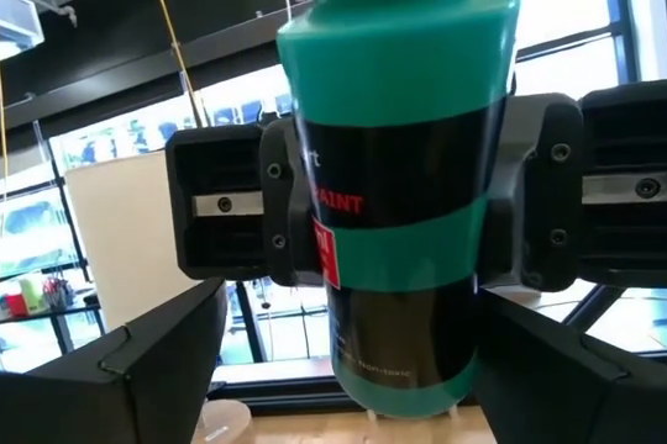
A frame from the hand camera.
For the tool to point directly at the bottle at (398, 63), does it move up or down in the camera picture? For pointing at the bottle at (398, 63), the required shift in the wrist image is up.
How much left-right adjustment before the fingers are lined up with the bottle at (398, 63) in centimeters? Measured sideways from the fingers, the position of the bottle at (398, 63) is 0.4 centimeters to the right.
